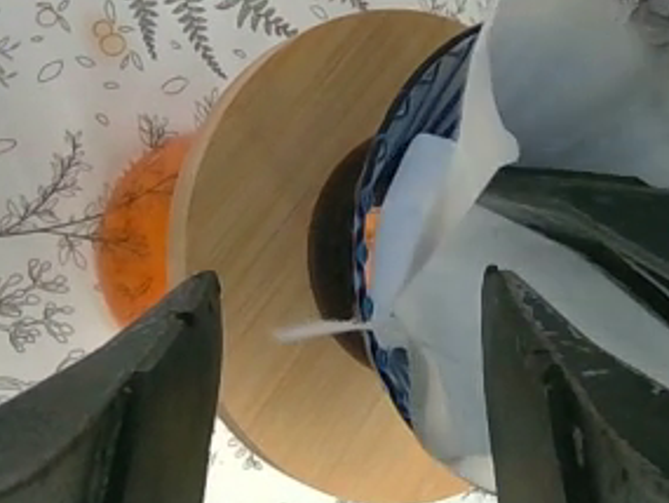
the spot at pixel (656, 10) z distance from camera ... 42.4 cm
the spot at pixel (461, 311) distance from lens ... 18.0 cm
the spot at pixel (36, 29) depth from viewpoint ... 31.7 cm
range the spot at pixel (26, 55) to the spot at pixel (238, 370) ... 17.0 cm
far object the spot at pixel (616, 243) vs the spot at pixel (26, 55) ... The spot at pixel (26, 55)
